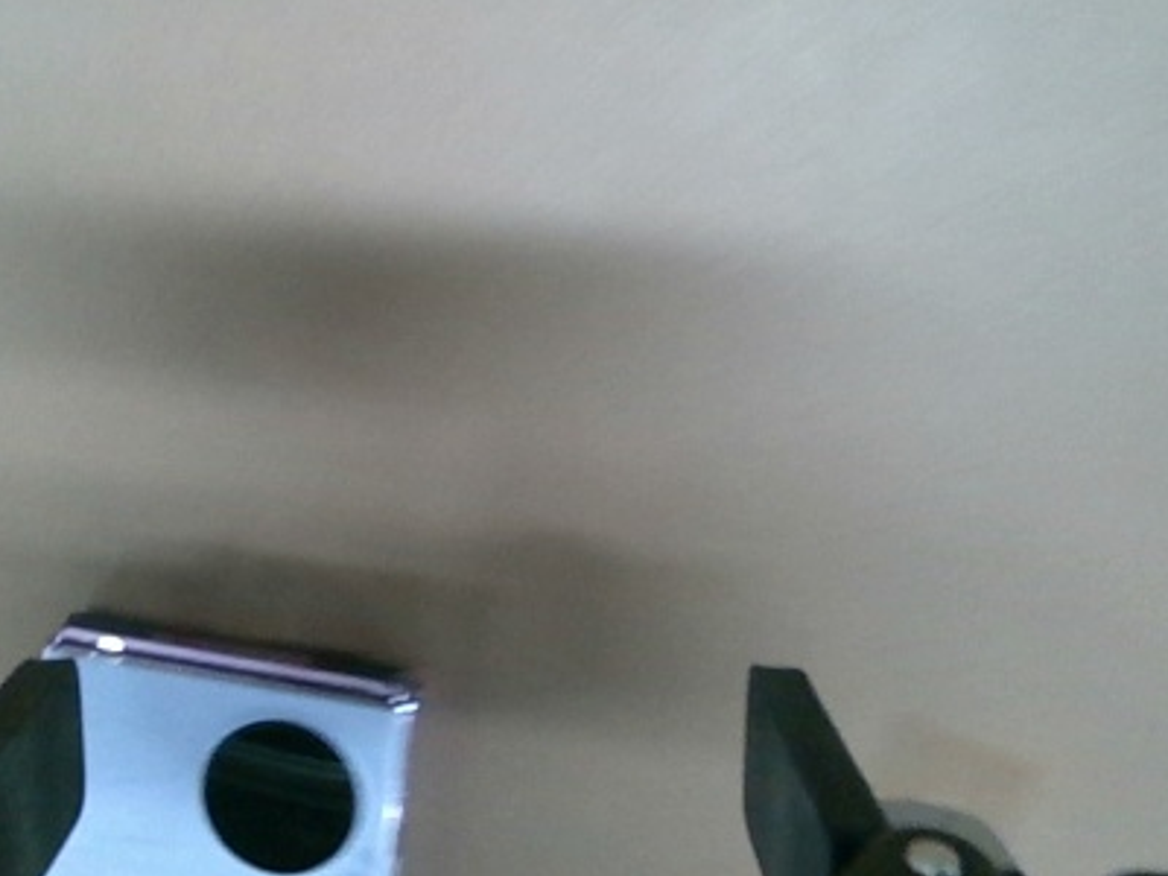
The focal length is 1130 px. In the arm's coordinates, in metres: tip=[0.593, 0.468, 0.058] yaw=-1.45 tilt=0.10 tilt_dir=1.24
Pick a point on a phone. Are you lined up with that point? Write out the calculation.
Phone: at (229, 816)
Going straight down, the gripper lands at: (470, 555)
Error right in the picture ~ -0.045 m
Error up in the picture ~ -0.046 m
Picture right, in the arm's axes = (cos(yaw), sin(yaw)) = (cos(-1.45), sin(-1.45)) = (0.121, -0.993)
Picture up, in the arm's axes = (-sin(yaw), cos(yaw)) = (0.993, 0.121)
Move = error right * picture right + error up * picture up = -0.045 * (0.121, -0.993) + (-0.046) * (0.993, 0.121) = (-0.051, 0.039) m
Target = tip + move = (0.593, 0.468) + (-0.051, 0.039) = (0.542, 0.507) m
Distance to move = sqrt((-0.051)**2 + 0.039**2) = 0.064 m
Lined up (within 0.02 m)? 0.064 >= 0.02, so no
